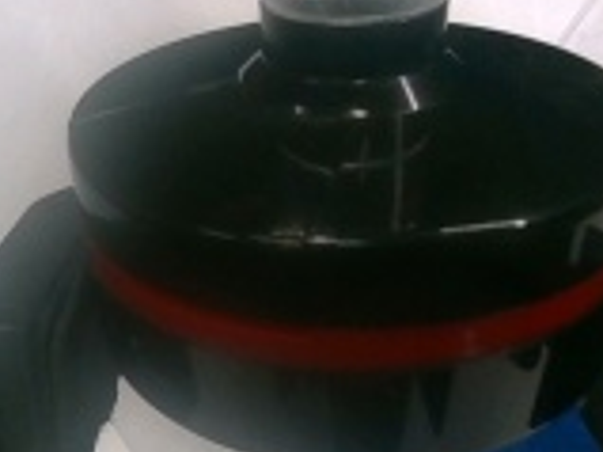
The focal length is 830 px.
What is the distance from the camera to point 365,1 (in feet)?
0.247

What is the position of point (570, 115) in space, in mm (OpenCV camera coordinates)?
(27, -11, 83)

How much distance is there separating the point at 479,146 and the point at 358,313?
2.1 cm

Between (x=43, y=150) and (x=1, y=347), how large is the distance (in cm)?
17.6

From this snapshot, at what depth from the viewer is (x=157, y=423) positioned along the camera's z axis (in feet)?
0.588

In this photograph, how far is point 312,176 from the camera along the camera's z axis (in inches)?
2.89

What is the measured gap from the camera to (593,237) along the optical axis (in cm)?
7.4

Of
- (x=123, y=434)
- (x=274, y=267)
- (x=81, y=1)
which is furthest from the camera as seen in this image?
(x=81, y=1)

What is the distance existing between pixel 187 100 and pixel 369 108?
0.77 inches

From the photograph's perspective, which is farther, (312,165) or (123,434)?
(123,434)

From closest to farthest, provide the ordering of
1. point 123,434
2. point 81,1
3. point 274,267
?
point 274,267, point 123,434, point 81,1

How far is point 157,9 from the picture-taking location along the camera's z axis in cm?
30.0

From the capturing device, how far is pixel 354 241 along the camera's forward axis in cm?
6.7

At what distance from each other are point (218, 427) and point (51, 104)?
0.633 feet

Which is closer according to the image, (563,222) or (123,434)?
(563,222)

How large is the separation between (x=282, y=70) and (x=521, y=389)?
38mm

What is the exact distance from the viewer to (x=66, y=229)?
9.0 centimetres

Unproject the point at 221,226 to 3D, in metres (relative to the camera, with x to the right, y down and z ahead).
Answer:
(-0.007, 0.000, 0.069)

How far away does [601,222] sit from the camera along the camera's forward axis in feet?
0.240

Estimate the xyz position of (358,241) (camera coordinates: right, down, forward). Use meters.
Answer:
(0.005, 0.001, 0.067)

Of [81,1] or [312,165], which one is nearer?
[312,165]

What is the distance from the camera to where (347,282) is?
0.223 feet
